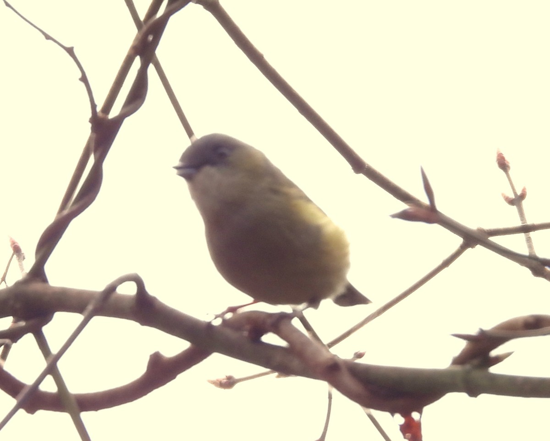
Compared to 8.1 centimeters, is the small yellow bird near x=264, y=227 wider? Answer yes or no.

no

